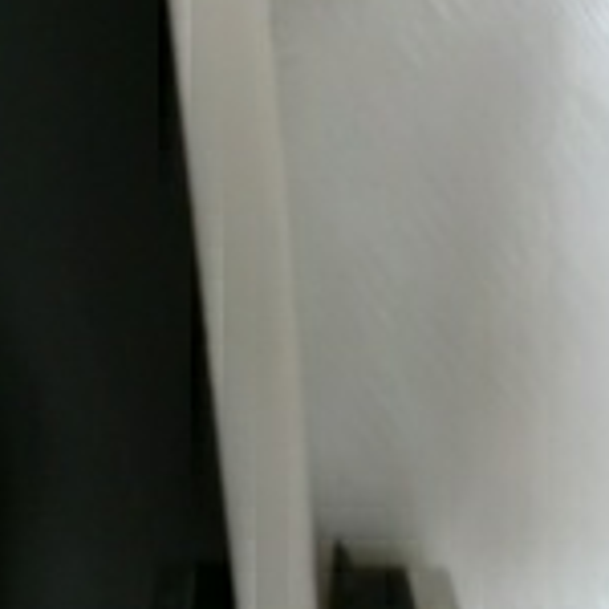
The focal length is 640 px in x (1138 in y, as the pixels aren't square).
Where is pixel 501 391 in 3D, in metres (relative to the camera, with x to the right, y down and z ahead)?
(0.030, 0.008, 0.102)

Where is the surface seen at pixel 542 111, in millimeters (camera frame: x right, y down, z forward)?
(29, -13, 81)

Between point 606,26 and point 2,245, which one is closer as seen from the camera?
point 606,26

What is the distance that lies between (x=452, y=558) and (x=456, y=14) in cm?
5.0

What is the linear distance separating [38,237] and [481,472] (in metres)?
0.073

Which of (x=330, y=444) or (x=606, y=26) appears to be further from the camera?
(x=330, y=444)

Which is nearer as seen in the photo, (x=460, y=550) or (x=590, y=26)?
(x=590, y=26)

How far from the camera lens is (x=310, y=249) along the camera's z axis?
9.8 centimetres

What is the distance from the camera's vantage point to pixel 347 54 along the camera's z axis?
0.305ft

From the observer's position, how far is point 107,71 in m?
0.094

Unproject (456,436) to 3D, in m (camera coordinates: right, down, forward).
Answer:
(0.024, 0.012, 0.103)

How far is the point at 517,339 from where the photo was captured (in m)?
0.099

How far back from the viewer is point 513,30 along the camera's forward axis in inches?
3.14

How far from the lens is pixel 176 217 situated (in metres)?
0.098

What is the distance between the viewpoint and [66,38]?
9.4 centimetres

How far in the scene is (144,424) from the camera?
0.105m

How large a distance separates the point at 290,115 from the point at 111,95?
2.7 centimetres

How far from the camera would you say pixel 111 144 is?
9.6 centimetres

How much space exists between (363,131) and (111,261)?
41mm
